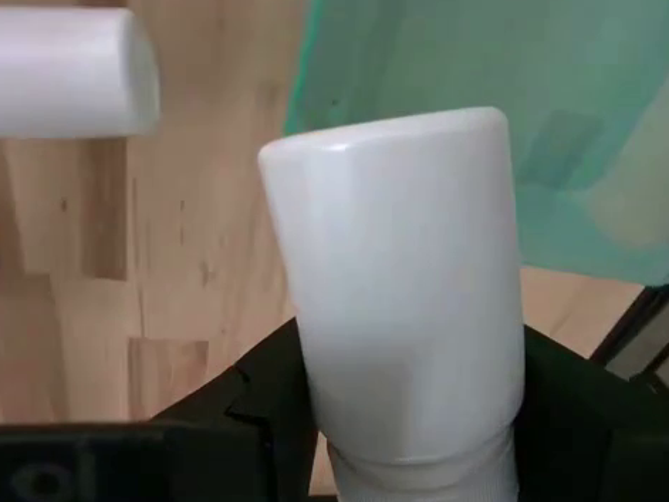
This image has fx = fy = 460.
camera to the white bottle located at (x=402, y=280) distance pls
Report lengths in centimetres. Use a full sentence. Seen from the camera, the white bottle located at (x=402, y=280) lies at a depth of 6.8 cm.
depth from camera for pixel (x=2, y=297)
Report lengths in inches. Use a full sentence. The distance from the camera to pixel (x=2, y=297) is 9.3 in.
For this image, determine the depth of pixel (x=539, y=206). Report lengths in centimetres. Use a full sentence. Relative to the camera, pixel (x=539, y=206) sits at a depth of 24.2 cm.
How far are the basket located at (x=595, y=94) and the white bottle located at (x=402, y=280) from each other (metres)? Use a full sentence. The 3D distance between the basket located at (x=595, y=94) and the white bottle located at (x=402, y=280) comes to 0.197 m.
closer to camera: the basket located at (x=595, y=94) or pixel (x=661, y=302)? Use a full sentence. Between the basket located at (x=595, y=94) and pixel (x=661, y=302), the one more in the foreground is the basket located at (x=595, y=94).
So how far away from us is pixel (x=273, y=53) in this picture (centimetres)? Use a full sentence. The depth of pixel (x=273, y=53) is 18.4 cm.
